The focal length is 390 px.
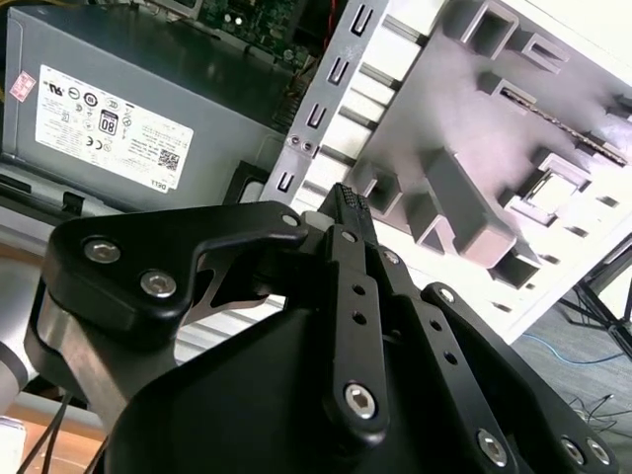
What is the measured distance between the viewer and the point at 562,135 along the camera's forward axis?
348mm

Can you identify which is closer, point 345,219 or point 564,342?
point 345,219

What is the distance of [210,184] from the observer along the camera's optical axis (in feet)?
0.716

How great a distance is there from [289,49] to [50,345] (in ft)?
0.950

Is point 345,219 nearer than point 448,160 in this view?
Yes

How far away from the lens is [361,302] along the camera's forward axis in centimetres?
8.9

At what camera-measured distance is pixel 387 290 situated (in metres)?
0.109

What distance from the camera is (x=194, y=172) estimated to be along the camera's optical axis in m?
0.215

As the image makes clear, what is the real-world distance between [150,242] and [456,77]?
31.8cm

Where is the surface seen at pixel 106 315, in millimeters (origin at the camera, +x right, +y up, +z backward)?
(-37, -14, -69)

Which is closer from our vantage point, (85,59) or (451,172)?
(85,59)

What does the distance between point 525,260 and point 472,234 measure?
0.164 m

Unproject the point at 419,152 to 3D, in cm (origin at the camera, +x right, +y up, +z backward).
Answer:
(9.6, 7.6, -36.1)

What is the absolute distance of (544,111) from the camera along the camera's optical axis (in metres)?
0.337

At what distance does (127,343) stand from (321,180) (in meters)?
0.327

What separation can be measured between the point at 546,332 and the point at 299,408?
191.0 cm

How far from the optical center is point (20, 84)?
19.3 centimetres

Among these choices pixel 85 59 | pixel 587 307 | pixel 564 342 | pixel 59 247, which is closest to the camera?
pixel 59 247

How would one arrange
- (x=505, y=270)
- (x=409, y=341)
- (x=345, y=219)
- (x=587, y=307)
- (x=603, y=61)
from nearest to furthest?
(x=409, y=341), (x=345, y=219), (x=603, y=61), (x=505, y=270), (x=587, y=307)

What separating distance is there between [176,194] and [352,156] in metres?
0.196

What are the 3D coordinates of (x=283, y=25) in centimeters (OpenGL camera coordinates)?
(-2.4, 16.3, -30.1)

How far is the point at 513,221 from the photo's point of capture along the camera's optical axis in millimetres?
395

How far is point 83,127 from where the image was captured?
20.4 centimetres
